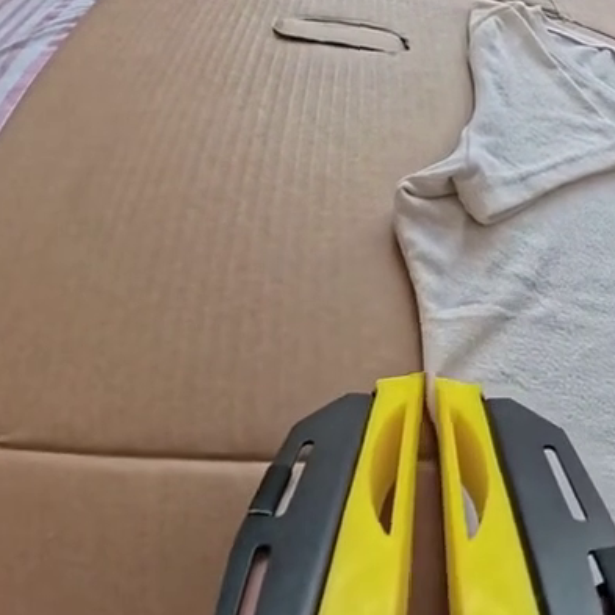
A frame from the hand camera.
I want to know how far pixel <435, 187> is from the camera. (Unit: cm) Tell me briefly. The estimated depth of pixel <435, 187> from the camera is 35.8 cm.
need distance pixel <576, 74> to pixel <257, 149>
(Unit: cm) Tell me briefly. The segment joining pixel <576, 74> and pixel <257, 149> has a length of 46.5 cm.
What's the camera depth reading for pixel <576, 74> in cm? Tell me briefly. From where the picture was taken, pixel <576, 74> is about 50.8 cm away.
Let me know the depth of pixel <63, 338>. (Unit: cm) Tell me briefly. Relative to the camera, pixel <63, 338> sits at a depth of 31.7 cm.
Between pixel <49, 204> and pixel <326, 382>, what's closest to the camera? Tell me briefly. Looking at pixel <49, 204> and pixel <326, 382>, the camera sits closer to pixel <326, 382>.
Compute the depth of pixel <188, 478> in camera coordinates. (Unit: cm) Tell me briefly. Looking through the camera, pixel <188, 478> is about 27.4 cm away.
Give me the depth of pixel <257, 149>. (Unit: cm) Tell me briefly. The camera is separated from pixel <257, 149> by 40.6 cm.
